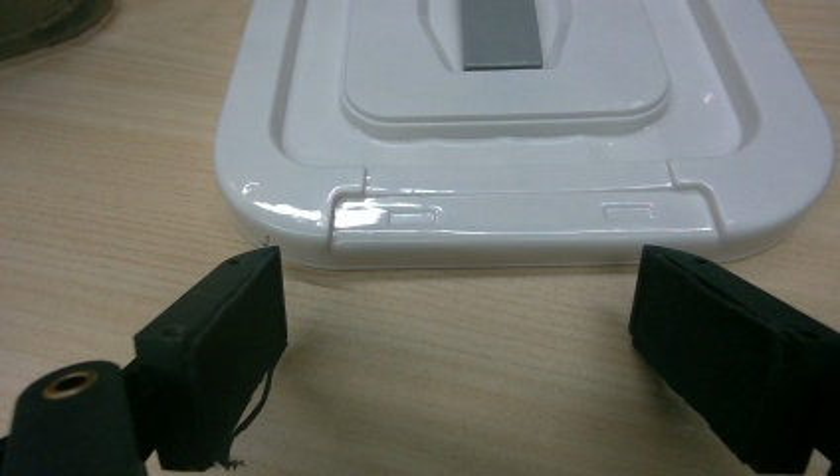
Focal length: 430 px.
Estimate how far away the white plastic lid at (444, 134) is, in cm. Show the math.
True span ≈ 16.5 cm
Edge pixels: (216, 134), (831, 134)
Span in the image = 831 - 216 = 615 px
Distance = focal length · true span / span in the image = 430 · 16.5 / 615 = 11.5 cm
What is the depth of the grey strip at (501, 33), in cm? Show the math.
True span ≈ 2.4 cm
Edge pixels: (463, 35), (538, 33)
Span in the image = √((538 - 463)² + (35 - 33)²) = 75 px
Distance = focal length · true span / span in the image = 430 · 2.4 / 75 = 13.8 cm
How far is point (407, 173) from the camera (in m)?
0.113
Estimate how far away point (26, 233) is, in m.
0.126
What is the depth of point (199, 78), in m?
0.155
